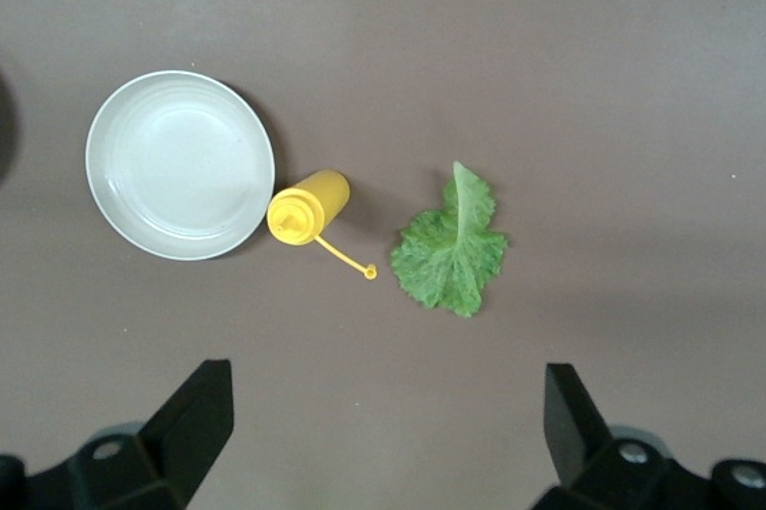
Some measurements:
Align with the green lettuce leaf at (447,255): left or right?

right

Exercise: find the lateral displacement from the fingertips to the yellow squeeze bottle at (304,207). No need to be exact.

85 mm to the left

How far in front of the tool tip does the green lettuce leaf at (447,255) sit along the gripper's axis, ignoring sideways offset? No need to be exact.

approx. 393 mm

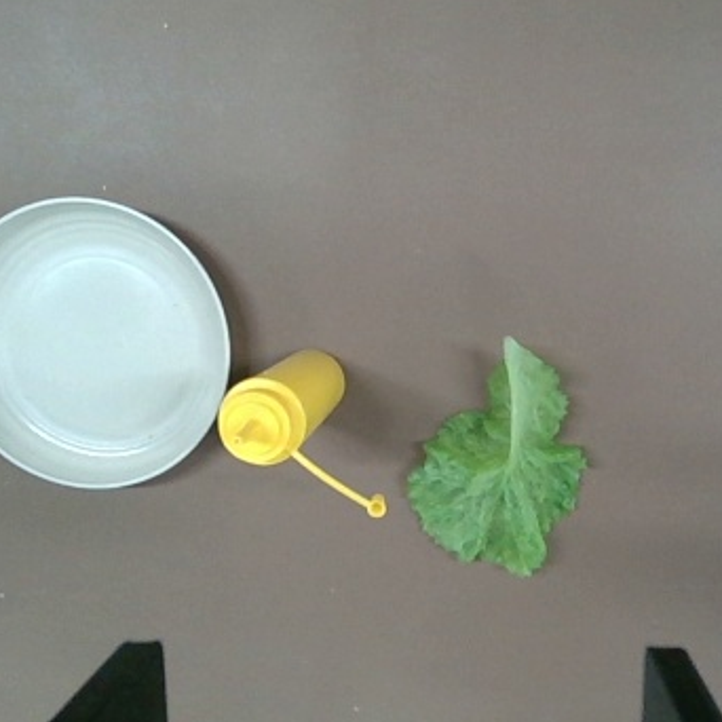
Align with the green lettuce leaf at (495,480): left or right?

right

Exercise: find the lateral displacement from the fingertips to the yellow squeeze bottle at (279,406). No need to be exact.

83 mm to the left

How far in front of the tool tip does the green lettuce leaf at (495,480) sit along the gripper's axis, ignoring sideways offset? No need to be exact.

approx. 391 mm

